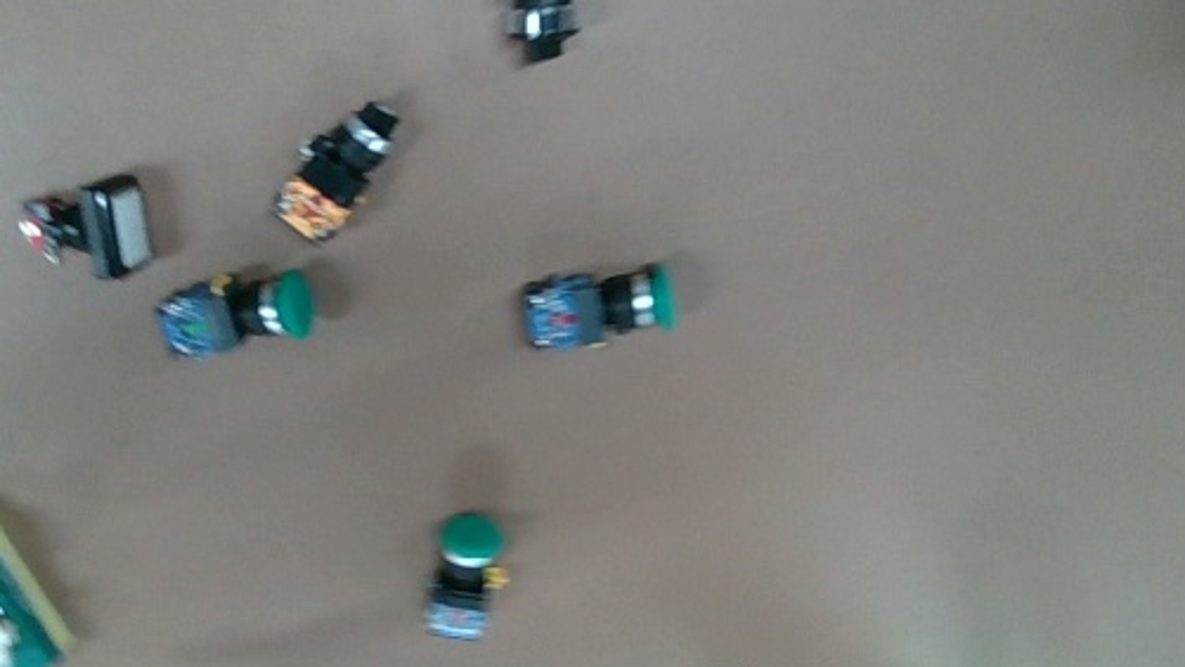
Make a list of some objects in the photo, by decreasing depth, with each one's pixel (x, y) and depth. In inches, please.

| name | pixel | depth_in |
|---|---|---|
| small toy figure | [462, 585] | 22.4 |
| small toy figure | [202, 320] | 19.5 |
| small toy figure | [561, 311] | 19.3 |
| small toy figure | [107, 221] | 18.6 |
| small toy figure | [320, 197] | 18.5 |

